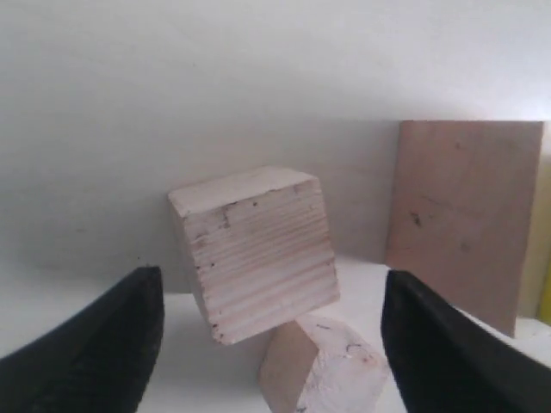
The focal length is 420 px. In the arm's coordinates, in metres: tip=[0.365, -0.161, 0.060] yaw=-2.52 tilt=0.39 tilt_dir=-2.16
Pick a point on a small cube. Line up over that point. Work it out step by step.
Small cube: pixel (253, 230)
Where the gripper would land: (247, 261)
Offset right in the image ≈ 0.003 m
Offset up in the image ≈ 0.010 m
Image right, in the arm's axes = (cos(yaw), sin(yaw)) = (cos(-2.52), sin(-2.52)) = (-0.813, -0.582)
Image up, in the arm's axes = (-sin(yaw), cos(yaw)) = (0.582, -0.813)
Move = offset right · image right + offset up · image up = 0.003 · (-0.813, -0.582) + 0.010 · (0.582, -0.813) = (0.003, -0.010) m
Goal = tip + move = (0.365, -0.161) + (0.003, -0.010) = (0.368, -0.171) m
Distance to move = √(0.003² + (-0.010)²) = 0.010 m
Lined up before the move (within 0.02 m)? 0.010 < 0.02, so yes
